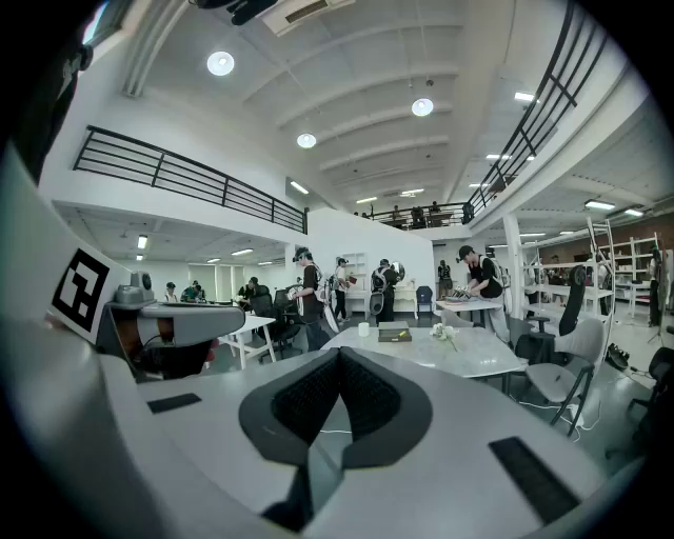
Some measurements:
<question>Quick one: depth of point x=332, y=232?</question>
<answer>5.04m.</answer>
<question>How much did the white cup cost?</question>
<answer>The photo can't show what the cup cost.</answer>
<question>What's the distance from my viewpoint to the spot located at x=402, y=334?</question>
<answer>1.10m.</answer>
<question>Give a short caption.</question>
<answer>Fisheye gripper view of people in a bright workspace</answer>
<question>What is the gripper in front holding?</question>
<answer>Nothing</answer>
